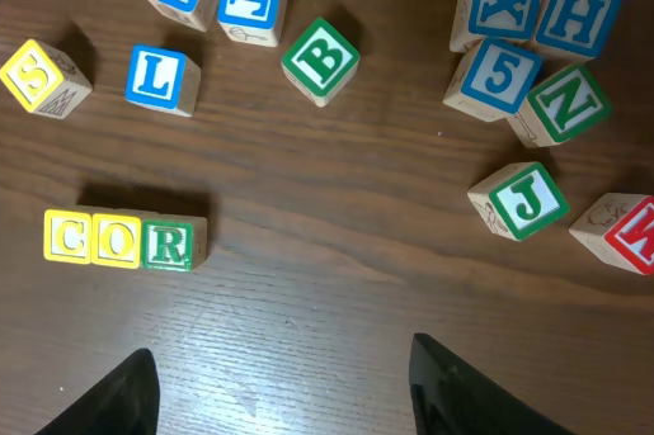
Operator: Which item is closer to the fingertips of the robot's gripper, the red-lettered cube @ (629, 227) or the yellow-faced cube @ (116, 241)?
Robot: yellow-faced cube
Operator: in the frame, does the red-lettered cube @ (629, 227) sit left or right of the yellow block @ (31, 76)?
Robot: right
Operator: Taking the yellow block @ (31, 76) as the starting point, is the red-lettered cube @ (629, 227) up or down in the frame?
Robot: down
